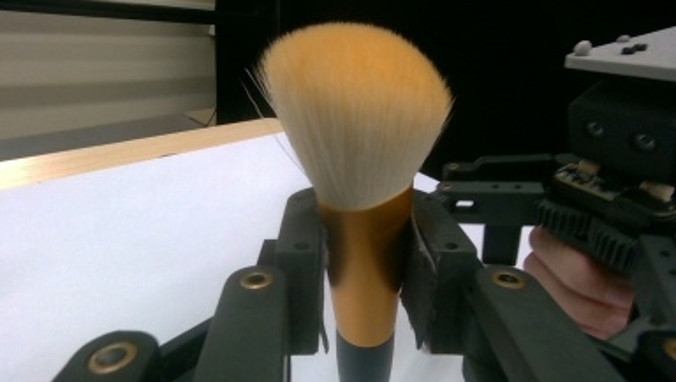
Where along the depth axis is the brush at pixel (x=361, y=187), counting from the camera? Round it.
Somewhere near 8 centimeters.

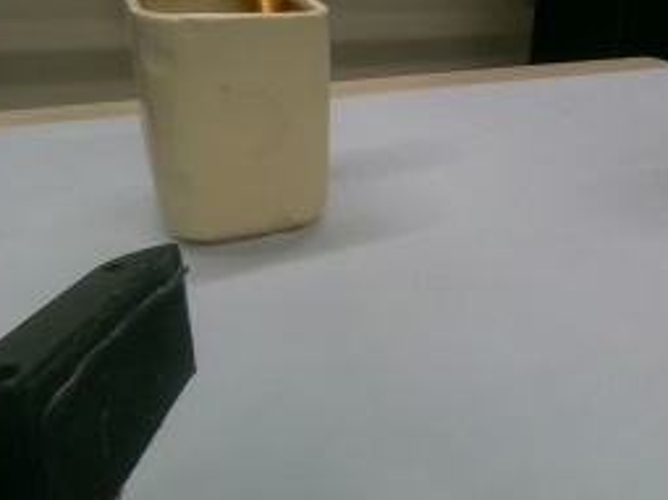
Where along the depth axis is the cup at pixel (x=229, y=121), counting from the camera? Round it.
Somewhere near 25 centimeters.

